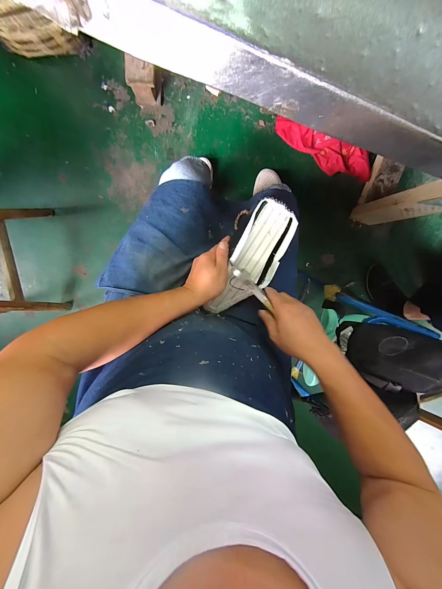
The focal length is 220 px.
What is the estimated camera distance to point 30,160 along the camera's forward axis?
2.896ft

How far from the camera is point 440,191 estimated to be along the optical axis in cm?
57.6

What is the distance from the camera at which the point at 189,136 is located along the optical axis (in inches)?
35.40

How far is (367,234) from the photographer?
3.388 feet

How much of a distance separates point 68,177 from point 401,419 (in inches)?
52.86

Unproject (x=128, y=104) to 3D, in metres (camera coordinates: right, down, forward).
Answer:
(-0.360, -0.737, 0.871)

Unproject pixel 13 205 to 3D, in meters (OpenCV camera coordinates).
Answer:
(-0.814, -0.349, 0.879)

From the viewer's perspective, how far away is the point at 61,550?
0.12m

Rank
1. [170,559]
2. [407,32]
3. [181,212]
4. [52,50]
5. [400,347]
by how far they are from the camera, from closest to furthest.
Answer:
[170,559] < [407,32] < [181,212] < [400,347] < [52,50]

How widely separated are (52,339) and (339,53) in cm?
46.9

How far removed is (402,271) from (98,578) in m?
1.22

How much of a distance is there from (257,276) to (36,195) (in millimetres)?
987

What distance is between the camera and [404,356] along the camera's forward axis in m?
0.51

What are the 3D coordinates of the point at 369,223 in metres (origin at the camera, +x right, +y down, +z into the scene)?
(0.599, -0.288, 0.905)

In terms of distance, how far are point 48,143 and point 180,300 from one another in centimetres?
99.7

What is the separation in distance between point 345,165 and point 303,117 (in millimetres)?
776

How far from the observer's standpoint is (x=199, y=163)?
468mm

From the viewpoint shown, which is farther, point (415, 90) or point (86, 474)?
point (415, 90)

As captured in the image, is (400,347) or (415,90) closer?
(415,90)

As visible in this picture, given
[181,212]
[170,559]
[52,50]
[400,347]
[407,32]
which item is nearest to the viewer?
[170,559]

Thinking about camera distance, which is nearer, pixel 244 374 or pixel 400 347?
pixel 244 374

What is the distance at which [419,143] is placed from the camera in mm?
285

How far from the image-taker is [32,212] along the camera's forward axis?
0.82 meters
